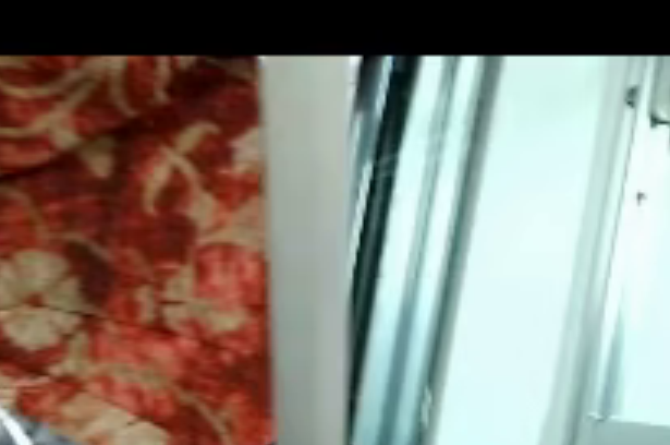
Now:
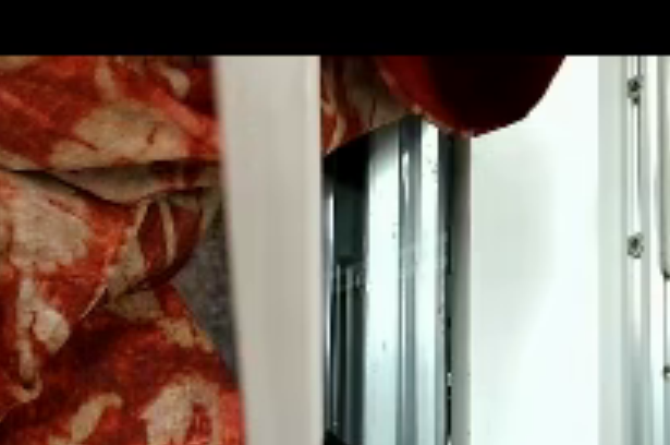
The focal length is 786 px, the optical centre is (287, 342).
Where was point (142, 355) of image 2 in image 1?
[228, 98]
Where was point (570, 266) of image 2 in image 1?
[570, 102]
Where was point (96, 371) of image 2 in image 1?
[193, 102]
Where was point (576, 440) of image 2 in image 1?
[555, 243]
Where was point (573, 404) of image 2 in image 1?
[556, 214]
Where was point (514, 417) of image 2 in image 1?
[508, 217]
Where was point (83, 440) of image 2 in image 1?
[178, 151]
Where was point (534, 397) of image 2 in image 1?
[526, 203]
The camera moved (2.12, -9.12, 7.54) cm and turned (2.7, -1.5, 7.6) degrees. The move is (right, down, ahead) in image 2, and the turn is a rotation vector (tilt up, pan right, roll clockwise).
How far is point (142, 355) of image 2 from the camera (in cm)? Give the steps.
Same point in image 1: (228, 98)
Lens distortion: small
With the camera's turn undone = (228, 98) rotated by (-2.7, 1.5, -7.6) degrees = (220, 147)
Shift in y = 147 − 355 = -208 px
Pixels from centre = 147 − 342 = -195 px
Depth = (focal length × move down − pixels from centre × move ahead) ÷ shift = (786 × (-9.12) − (-195) × 7.54) ÷ (-208) = (-7168.32 − (-1470.3)) ÷ (-208) = -5698.02 ÷ (-208) = 27.4 cm
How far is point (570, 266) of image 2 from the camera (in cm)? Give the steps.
Same point in image 1: (570, 102)
Lens distortion: small
With the camera's turn undone = (570, 102) rotated by (-2.7, 1.5, -7.6) degrees = (557, 104)
Shift in y = 104 − 266 = -162 px
Pixels from centre = 104 − 342 = -238 px
Depth = (focal length × move down − pixels from centre × move ahead) ÷ shift = (786 × (-9.12) − (-238) × 7.54) ÷ (-162) = (-7168.32 − (-1794.52)) ÷ (-162) = -5373.8 ÷ (-162) = 33.2 cm
